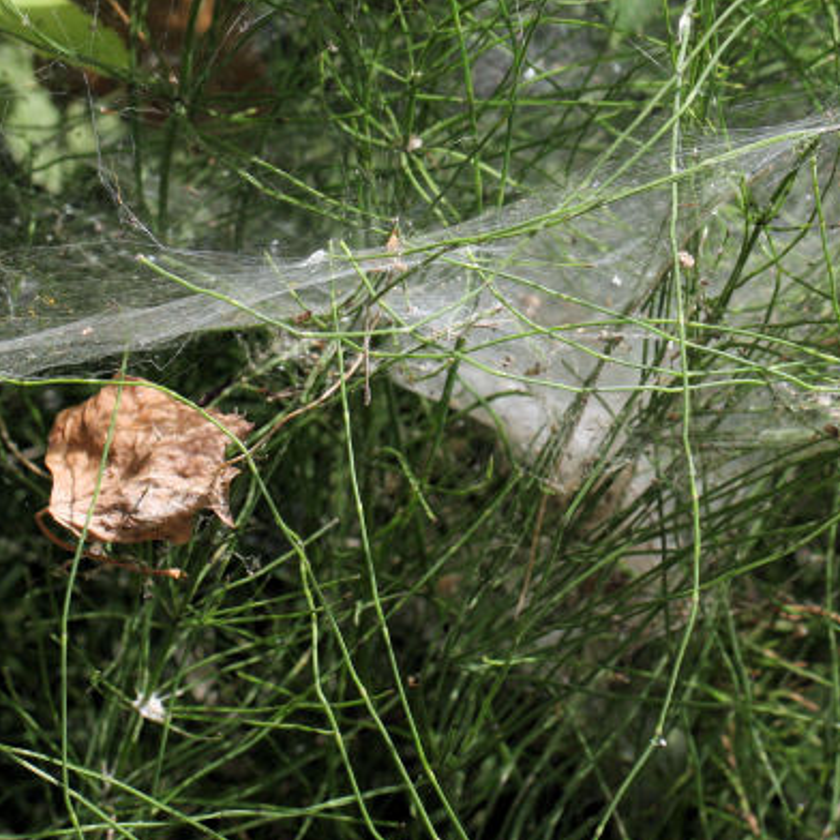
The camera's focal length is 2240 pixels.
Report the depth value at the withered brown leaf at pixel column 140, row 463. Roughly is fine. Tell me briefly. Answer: About 22 in from the camera.
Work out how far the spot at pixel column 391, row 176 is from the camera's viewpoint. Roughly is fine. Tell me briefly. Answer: 24 in.
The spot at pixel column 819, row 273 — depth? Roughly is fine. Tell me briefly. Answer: I'd say 24 in.
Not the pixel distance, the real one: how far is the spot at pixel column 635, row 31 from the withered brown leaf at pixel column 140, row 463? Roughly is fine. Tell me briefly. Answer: roughly 7 in
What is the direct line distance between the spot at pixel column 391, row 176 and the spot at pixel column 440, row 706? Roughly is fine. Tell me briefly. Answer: Best guess: 6 in.
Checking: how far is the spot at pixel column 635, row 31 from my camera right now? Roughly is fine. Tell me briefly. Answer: Looks like 25 in.
